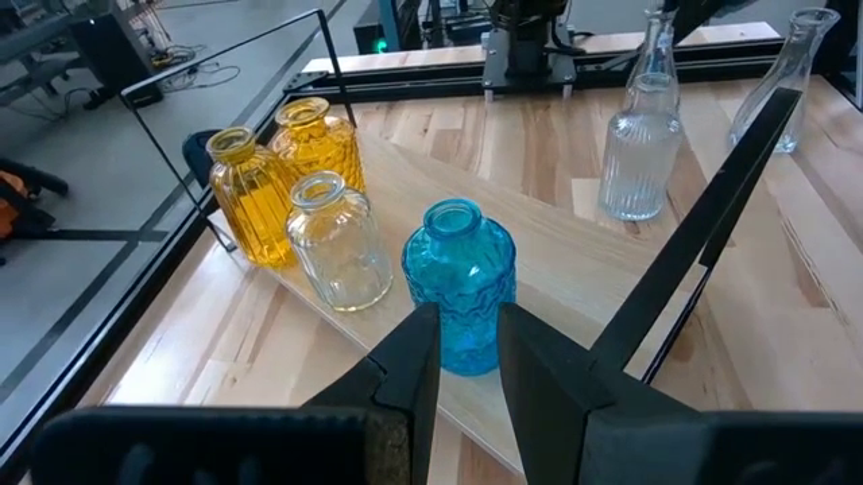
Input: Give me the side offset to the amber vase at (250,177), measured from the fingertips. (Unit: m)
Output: left: 0.149 meters
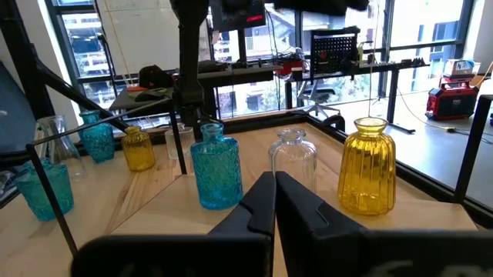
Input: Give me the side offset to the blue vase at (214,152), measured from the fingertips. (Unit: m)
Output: left: 0.058 meters
